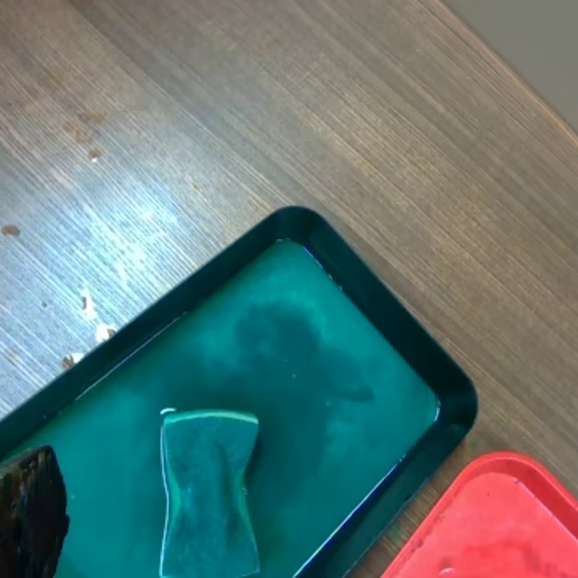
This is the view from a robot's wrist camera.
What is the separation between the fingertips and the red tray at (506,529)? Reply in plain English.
The red tray at (506,529) sits 0.31 meters from the gripper's fingertips.
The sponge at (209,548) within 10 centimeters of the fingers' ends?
no
